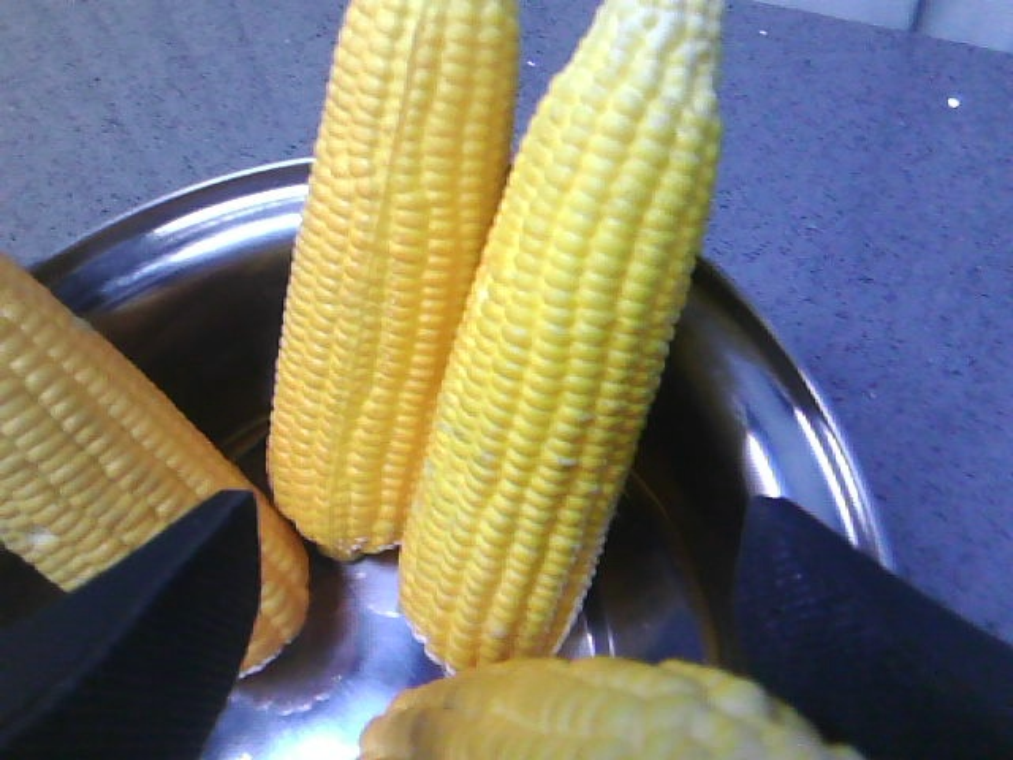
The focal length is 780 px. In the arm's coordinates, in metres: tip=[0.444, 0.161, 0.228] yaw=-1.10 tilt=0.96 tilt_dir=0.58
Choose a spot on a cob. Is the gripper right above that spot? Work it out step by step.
Cob: pixel (581, 281)
Spot straight below the gripper: (579, 726)
Error right in the image: about 0.014 m
Error up in the image: about 0.056 m
Image right, in the arm's axes = (cos(yaw), sin(yaw)) = (cos(-1.10), sin(-1.10)) = (0.454, -0.891)
Image up, in the arm's axes = (-sin(yaw), cos(yaw)) = (0.891, 0.454)
Move = error right * image right + error up * image up = 0.014 * (0.454, -0.891) + 0.056 * (0.891, 0.454) = (0.056, 0.013) m
New position = tip + move = (0.444, 0.161) + (0.056, 0.013) = (0.500, 0.174) m
Distance to move = sqrt(0.056^2 + 0.013^2) = 0.057 m
Lined up (within 0.02 m)? 0.057 >= 0.02, so no
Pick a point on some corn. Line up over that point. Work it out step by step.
Corn: pixel (103, 463)
Spot straight below the gripper: (579, 726)
Error right in the image: about -0.098 m
Error up in the image: about 0.036 m
Image right, in the arm's axes = (cos(yaw), sin(yaw)) = (cos(-1.10), sin(-1.10)) = (0.454, -0.891)
Image up, in the arm's axes = (-sin(yaw), cos(yaw)) = (0.891, 0.454)
Move = error right * image right + error up * image up = -0.098 * (0.454, -0.891) + 0.036 * (0.891, 0.454) = (-0.012, 0.104) m
New position = tip + move = (0.444, 0.161) + (-0.012, 0.104) = (0.432, 0.265) m
Distance to move = sqrt((-0.012)^2 + 0.104^2) = 0.105 m
Lined up before the move (within 0.02 m)? 0.105 >= 0.02, so no
